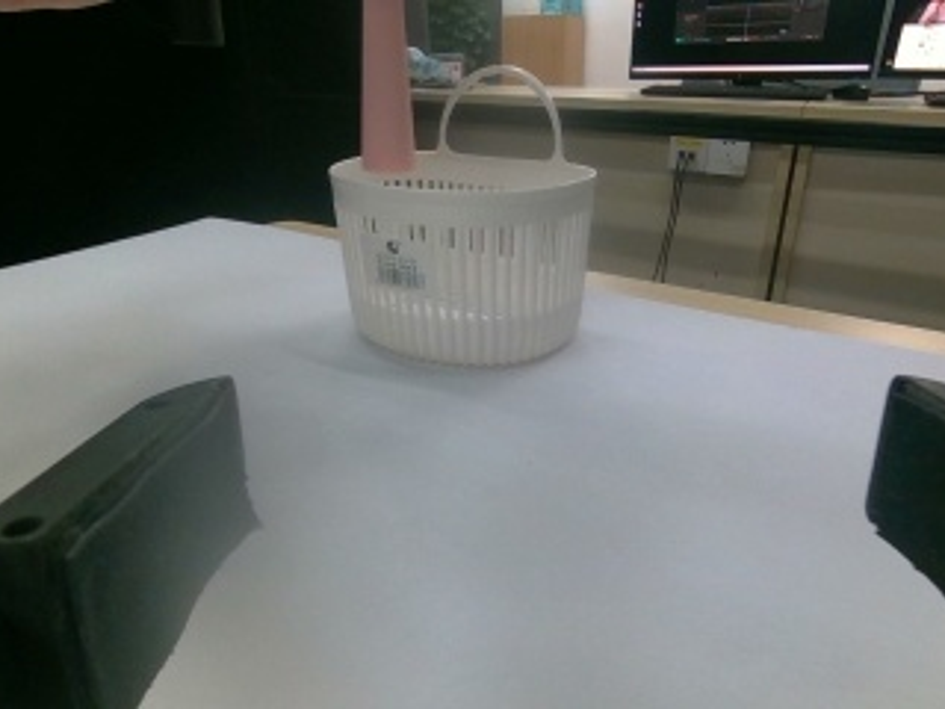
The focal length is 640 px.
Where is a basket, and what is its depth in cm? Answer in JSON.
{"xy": [465, 267], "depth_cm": 33.3}
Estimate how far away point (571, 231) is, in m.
0.351
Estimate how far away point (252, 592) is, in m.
0.216
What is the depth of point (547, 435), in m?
0.302
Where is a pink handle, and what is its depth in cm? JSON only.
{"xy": [391, 90], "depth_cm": 41.0}
